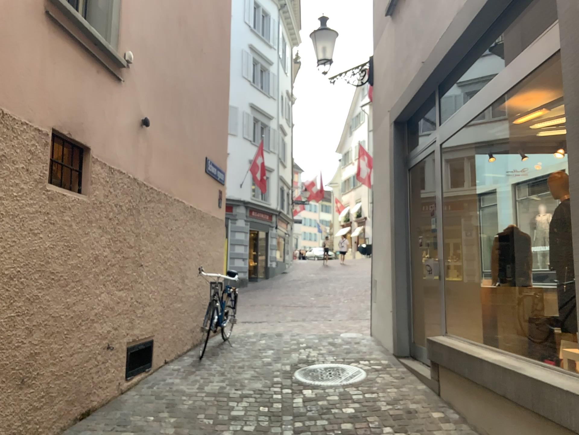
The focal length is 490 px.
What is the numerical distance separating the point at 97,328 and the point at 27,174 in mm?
1384

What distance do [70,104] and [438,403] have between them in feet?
11.4

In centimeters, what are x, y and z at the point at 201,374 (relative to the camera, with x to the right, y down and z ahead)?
(-80, 150, 472)

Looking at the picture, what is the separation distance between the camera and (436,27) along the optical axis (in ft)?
13.8

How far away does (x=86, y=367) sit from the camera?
3.57m

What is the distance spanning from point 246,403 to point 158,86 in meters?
3.13

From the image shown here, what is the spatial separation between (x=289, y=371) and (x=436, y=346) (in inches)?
61.3

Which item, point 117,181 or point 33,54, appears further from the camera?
point 117,181

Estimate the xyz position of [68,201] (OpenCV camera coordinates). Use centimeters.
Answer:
(-147, -11, 333)

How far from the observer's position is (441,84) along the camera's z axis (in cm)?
430

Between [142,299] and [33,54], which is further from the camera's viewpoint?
[142,299]

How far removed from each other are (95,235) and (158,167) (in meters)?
1.43

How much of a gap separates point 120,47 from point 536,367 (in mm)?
3893

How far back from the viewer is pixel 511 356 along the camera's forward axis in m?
3.07

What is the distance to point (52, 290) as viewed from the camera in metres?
3.16

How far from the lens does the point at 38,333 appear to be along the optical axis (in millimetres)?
3016

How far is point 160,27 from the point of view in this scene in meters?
4.89

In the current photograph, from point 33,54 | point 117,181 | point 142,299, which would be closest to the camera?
point 33,54

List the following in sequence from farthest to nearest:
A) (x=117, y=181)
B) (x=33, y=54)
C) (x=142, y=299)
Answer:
(x=142, y=299)
(x=117, y=181)
(x=33, y=54)

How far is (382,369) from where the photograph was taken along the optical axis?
487 centimetres

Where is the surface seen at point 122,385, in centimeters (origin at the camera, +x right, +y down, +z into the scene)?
(-136, 140, 411)

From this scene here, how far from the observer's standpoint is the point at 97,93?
376 centimetres
